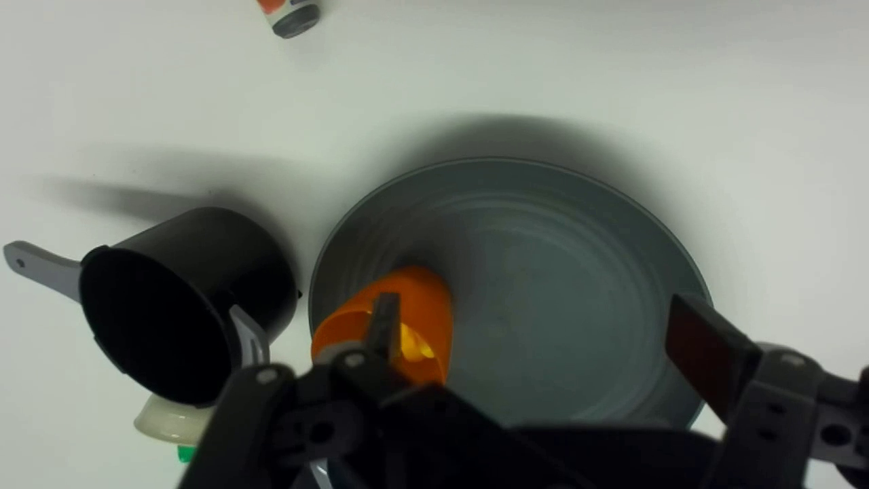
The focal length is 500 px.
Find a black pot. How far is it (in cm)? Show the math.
Location: (164, 337)
Edge pixels: (98, 344), (225, 209)
Apparent span = sqrt((225 - 98)**2 + (344 - 209)**2) = 185 px
Physical span ~ 11.4 cm
Distance = focal length * physical span / apparent span = 500 * 11.4 / 185 = 30.8 cm
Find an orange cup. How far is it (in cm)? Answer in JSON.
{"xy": [411, 282], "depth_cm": 29.8}
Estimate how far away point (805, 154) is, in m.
0.26
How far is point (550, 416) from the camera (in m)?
0.37
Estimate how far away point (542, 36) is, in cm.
25.7
